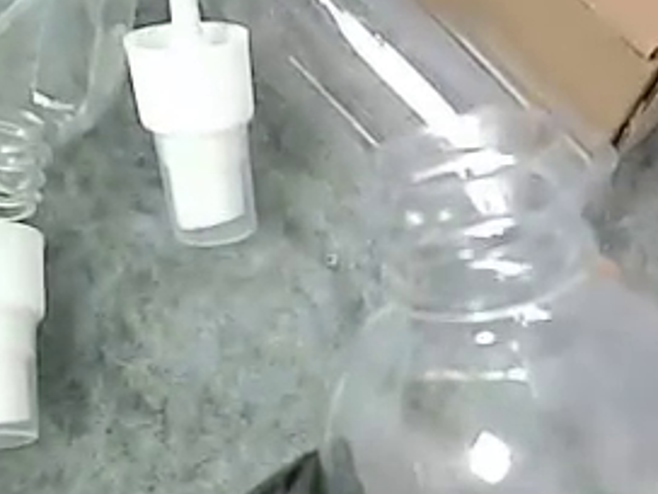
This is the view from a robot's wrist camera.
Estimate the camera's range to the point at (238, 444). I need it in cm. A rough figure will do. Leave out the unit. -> 23
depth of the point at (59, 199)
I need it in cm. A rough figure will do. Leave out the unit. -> 25
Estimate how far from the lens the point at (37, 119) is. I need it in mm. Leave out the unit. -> 252
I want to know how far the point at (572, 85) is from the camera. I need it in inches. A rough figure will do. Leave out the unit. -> 10
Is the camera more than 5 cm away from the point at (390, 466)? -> Yes
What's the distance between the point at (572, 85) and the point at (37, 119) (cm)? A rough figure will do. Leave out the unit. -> 12
